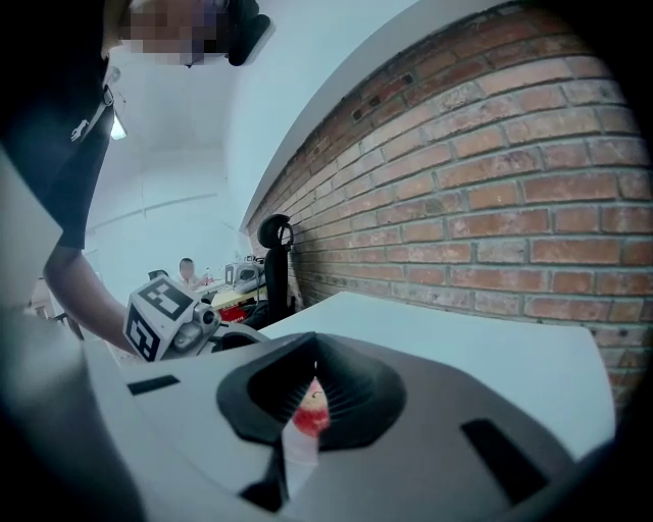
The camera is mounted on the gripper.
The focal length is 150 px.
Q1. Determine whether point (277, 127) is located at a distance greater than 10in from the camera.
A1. Yep

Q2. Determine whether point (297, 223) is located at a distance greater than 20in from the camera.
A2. Yep

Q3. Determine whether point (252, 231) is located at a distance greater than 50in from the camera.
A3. Yep

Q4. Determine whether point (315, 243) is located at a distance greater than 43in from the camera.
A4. Nope

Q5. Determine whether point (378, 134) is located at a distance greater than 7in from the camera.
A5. Yep

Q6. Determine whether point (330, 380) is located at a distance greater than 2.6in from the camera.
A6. Yep

